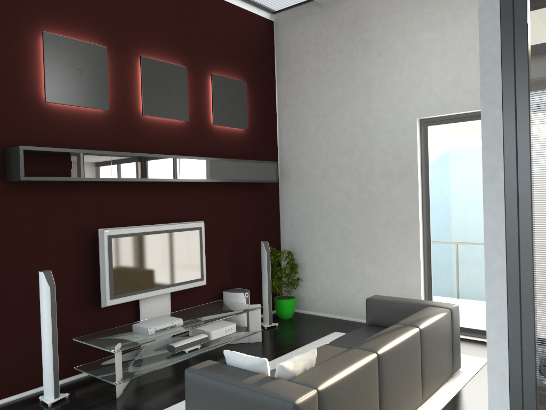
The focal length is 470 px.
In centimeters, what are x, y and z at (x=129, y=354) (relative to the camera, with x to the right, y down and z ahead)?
(-154, 159, 505)

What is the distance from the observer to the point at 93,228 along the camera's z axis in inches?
195

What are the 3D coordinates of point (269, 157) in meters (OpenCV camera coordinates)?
(-0.06, -0.73, 7.22)

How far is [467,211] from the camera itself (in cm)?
571

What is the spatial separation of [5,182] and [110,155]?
982mm

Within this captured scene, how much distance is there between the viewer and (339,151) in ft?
22.0

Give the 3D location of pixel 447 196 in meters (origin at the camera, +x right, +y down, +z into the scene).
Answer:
(2.16, -0.10, 5.86)

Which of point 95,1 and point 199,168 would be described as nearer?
point 95,1

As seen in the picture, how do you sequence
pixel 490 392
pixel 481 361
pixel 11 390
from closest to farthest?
pixel 490 392
pixel 11 390
pixel 481 361

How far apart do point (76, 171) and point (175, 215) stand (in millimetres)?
1530

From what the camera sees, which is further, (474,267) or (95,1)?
(474,267)

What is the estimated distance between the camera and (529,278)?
113 cm

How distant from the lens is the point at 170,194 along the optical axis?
575 centimetres

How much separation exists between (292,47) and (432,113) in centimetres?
246

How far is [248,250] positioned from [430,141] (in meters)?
2.88

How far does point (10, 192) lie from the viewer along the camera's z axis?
4331 millimetres

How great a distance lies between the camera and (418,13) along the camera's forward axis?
592 cm

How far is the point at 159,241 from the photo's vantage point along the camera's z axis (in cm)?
538

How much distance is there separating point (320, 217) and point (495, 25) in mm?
5807

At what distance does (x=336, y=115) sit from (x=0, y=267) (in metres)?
4.54

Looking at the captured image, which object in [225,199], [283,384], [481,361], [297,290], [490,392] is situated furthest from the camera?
[297,290]

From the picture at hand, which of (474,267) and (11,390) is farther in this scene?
(474,267)

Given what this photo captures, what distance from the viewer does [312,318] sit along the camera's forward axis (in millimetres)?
6834
